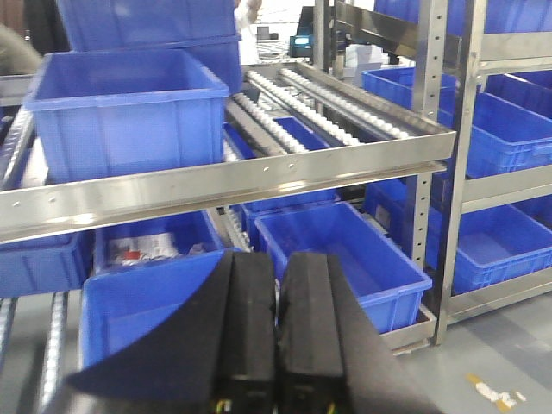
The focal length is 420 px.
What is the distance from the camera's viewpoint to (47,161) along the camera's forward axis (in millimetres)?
760

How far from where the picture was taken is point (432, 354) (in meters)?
1.349

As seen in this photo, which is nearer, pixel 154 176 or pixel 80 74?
pixel 154 176

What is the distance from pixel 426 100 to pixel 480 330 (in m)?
0.832

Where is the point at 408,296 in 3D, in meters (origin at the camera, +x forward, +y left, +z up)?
(1.126, -0.371, -0.280)

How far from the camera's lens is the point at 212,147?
856 mm

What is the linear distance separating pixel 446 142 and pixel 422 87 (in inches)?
7.13

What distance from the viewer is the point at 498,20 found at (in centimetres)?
115.3

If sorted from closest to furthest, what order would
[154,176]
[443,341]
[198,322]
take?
[198,322]
[154,176]
[443,341]

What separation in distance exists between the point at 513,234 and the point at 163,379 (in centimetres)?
188.0

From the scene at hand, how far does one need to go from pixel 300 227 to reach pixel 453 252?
47.7cm

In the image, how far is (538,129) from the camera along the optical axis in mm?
1381

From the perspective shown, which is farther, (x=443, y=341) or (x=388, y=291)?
(x=443, y=341)

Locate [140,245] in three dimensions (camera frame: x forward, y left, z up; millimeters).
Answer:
(1447, 427, -189)

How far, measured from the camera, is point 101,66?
112.9 cm

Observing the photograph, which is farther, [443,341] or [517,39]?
[443,341]

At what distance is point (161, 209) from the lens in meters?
0.842

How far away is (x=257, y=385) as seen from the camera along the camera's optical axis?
0.075m

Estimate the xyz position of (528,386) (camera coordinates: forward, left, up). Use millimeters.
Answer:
(1202, -731, -552)

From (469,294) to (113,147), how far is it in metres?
1.242

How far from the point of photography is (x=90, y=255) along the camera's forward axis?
131.3 centimetres

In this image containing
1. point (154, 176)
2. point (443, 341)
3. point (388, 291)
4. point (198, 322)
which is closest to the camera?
point (198, 322)

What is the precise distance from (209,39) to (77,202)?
64.2 centimetres
